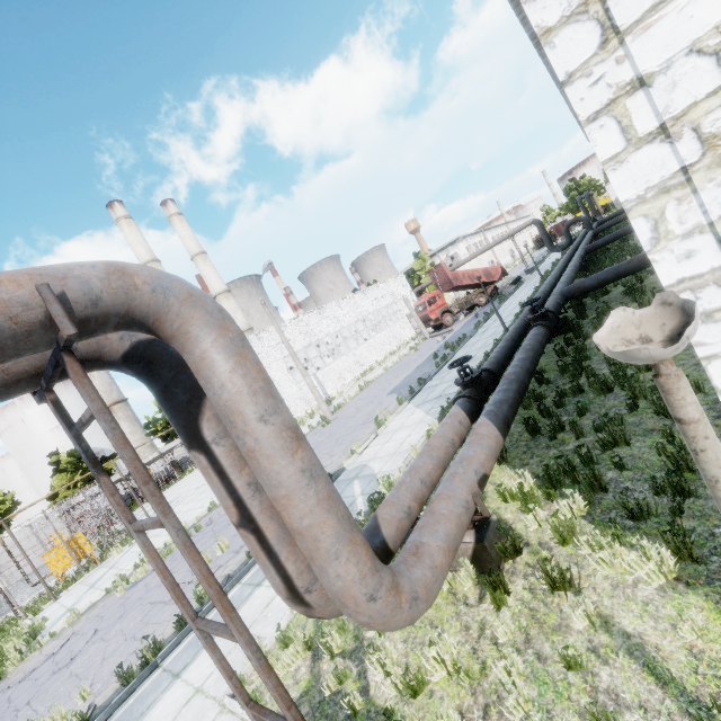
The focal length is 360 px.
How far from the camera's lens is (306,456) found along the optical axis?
3412 mm

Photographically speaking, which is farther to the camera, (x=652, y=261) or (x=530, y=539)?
(x=530, y=539)

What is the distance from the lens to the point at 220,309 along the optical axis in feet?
11.0

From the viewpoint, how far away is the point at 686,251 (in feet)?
6.61

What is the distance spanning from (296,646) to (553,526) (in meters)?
4.13

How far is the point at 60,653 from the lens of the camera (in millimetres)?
10641

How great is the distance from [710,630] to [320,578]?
138 inches

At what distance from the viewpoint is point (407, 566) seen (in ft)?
13.2

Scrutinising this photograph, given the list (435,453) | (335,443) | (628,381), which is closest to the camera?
(435,453)

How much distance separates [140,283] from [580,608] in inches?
207

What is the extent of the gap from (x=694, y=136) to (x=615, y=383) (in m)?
7.46

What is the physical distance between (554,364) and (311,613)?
32.7 feet

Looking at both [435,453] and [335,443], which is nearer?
[435,453]

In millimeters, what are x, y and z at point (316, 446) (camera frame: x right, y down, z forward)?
(-2220, 4299, 17984)

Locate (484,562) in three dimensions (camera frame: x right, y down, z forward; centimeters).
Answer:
(173, 282, 502)

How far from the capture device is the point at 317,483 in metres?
3.38

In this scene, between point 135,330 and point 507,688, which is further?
point 507,688

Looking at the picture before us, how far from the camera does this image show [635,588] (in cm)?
383

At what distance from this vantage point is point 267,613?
6.98m

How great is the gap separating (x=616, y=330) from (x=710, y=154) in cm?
122

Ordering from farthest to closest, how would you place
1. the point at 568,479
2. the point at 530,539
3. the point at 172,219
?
the point at 172,219
the point at 568,479
the point at 530,539

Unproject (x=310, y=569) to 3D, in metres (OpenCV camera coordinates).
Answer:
(-0.58, 2.40, 4.14)

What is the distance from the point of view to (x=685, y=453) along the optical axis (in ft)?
15.4
